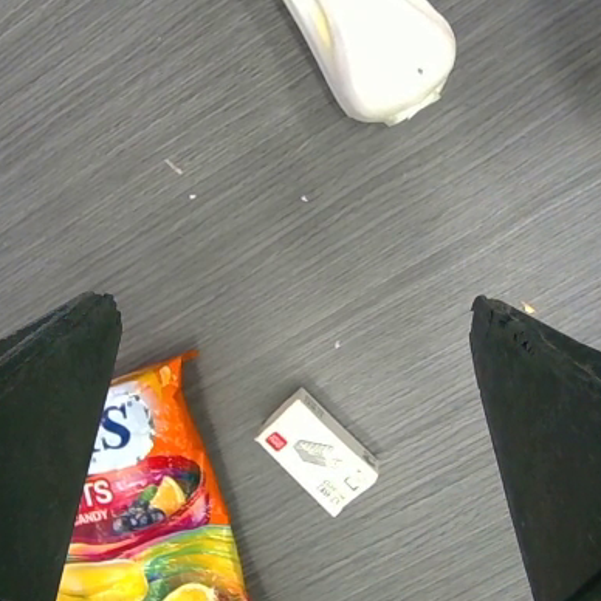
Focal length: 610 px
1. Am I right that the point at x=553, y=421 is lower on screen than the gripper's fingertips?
yes
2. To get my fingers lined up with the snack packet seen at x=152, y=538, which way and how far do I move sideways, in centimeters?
left: 7.0 cm
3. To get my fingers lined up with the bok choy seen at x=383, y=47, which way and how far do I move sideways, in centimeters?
right: 3.4 cm
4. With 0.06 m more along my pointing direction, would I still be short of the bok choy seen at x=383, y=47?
yes
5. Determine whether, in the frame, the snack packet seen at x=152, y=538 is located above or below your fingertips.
below
